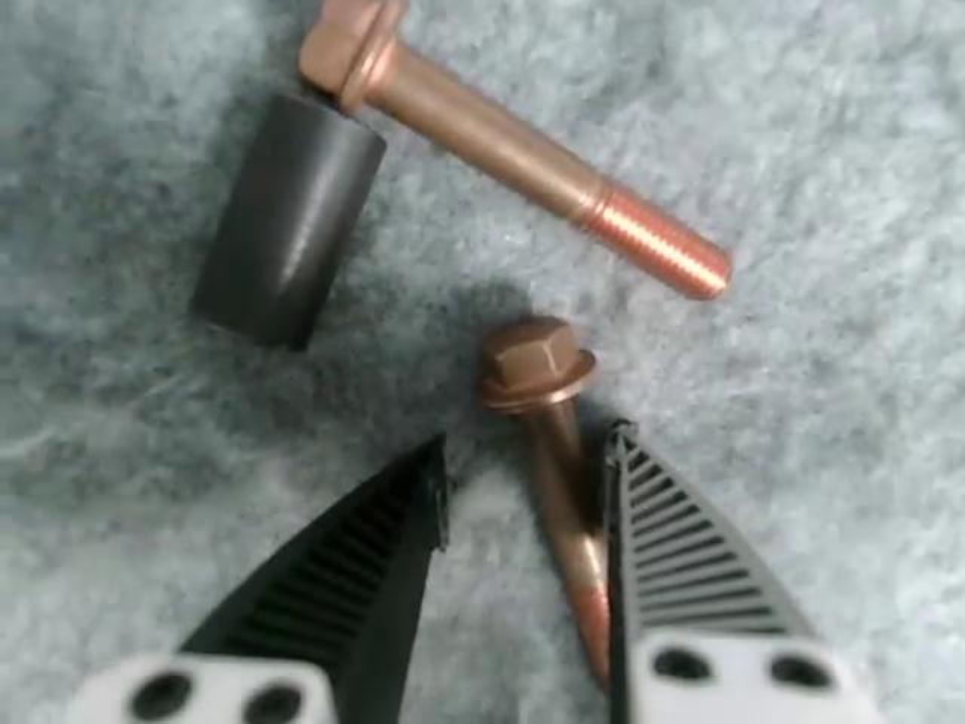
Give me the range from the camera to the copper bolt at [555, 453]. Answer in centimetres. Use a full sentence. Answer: The camera sees the copper bolt at [555, 453] at a depth of 11.3 cm.
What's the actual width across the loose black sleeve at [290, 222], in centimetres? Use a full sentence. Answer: To grasp the loose black sleeve at [290, 222], the gripper must open about 1.8 cm.
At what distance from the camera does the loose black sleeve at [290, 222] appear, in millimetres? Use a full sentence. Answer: The loose black sleeve at [290, 222] has a depth from the camera of 96 mm.
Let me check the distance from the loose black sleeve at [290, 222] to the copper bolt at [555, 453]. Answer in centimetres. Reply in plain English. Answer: Straight-line distance, the loose black sleeve at [290, 222] to the copper bolt at [555, 453]: 5.5 cm.
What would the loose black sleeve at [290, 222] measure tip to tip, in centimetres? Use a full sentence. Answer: The longest side of the loose black sleeve at [290, 222] is approximately 3.4 cm.
